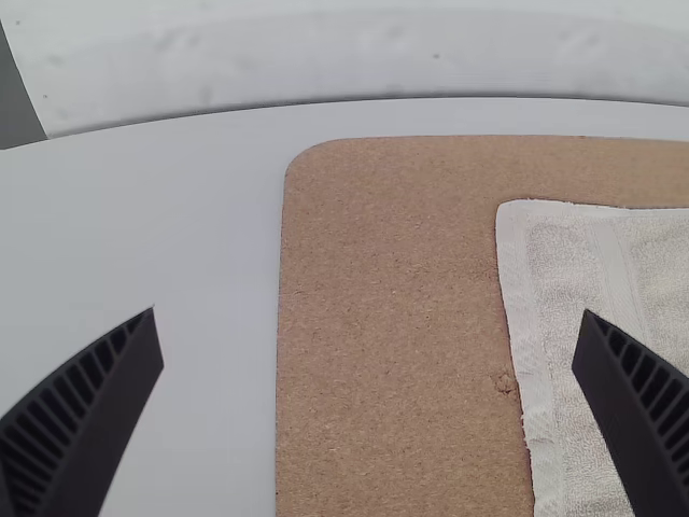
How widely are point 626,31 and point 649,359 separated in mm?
723

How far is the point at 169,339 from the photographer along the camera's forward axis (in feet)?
1.059

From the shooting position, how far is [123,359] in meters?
0.104

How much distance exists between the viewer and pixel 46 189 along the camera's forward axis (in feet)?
1.292

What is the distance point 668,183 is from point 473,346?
209 mm

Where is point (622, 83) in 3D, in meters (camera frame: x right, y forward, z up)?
(0.365, 0.751, 0.269)

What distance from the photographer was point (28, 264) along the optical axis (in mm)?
353

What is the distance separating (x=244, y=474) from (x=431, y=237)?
17.7 centimetres

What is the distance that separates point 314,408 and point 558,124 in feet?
0.922

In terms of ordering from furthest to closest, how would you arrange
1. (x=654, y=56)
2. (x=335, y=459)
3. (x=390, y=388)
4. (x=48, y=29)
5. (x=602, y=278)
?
1. (x=654, y=56)
2. (x=48, y=29)
3. (x=602, y=278)
4. (x=390, y=388)
5. (x=335, y=459)

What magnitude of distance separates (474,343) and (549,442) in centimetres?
7.0

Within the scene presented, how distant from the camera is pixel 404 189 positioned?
0.382 metres

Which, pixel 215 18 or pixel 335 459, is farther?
pixel 215 18

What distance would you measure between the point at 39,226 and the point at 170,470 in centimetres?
21.7

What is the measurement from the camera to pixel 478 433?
11.31 inches

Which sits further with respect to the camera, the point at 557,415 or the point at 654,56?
the point at 654,56

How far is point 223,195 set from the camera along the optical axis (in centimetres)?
38.4

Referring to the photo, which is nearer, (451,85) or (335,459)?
(335,459)

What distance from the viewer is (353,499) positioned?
0.268m

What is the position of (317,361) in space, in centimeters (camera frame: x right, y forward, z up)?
(-2.9, 31.2, -4.9)

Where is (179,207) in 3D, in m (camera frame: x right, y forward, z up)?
(-0.128, 0.379, 0.041)

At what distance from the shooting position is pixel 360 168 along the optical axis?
39.3 centimetres

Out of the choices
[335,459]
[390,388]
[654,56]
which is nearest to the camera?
[335,459]
